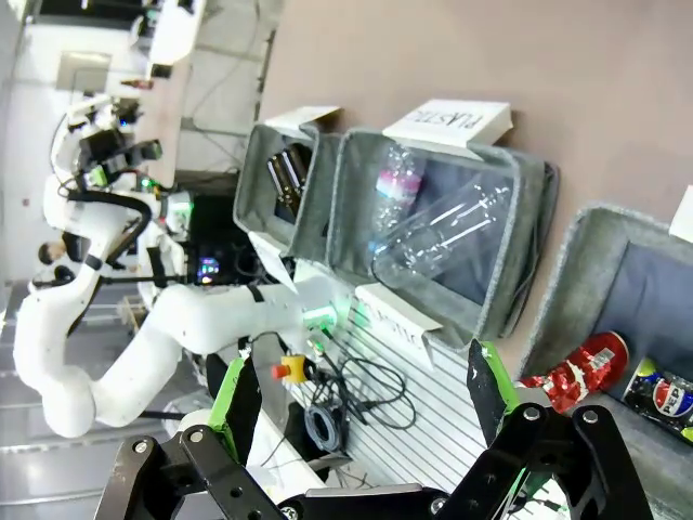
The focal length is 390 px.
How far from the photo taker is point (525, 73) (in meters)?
0.413

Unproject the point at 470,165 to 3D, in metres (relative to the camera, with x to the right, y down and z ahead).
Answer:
(0.156, -0.128, 0.473)

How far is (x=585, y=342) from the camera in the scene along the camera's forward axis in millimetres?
355

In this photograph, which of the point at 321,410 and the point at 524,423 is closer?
the point at 524,423

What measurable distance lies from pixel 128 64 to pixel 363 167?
4.908m

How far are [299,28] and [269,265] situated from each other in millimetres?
544

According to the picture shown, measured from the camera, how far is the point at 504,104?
409 millimetres

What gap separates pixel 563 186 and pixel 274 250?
1.539ft

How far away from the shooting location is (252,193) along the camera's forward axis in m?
0.836

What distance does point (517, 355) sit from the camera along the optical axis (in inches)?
17.77

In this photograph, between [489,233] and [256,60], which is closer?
[489,233]

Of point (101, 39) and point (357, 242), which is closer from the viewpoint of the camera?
point (357, 242)

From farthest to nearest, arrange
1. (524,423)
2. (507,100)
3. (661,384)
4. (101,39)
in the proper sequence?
(101,39) > (507,100) > (661,384) > (524,423)

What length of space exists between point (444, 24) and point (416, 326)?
1.420 feet

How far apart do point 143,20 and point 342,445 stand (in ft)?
15.187

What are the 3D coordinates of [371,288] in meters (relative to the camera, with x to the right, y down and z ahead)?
(0.034, 0.030, 0.537)

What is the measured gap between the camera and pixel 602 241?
33.9cm

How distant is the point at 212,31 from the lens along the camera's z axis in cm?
249.5

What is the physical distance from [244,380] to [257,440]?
107.8cm

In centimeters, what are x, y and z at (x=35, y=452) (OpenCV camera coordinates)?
(-257.4, 153.5, 227.5)

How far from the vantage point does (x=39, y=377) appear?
0.564m

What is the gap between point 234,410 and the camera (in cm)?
11.7

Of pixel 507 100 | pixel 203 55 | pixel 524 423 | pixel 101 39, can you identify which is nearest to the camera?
pixel 524 423
